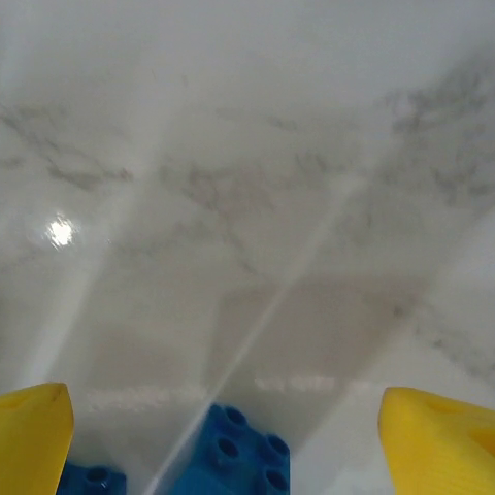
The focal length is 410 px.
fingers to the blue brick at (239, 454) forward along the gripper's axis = 0.010 metres
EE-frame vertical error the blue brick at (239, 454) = Down by 0.028 metres
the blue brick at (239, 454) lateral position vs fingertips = Right by 0.004 metres
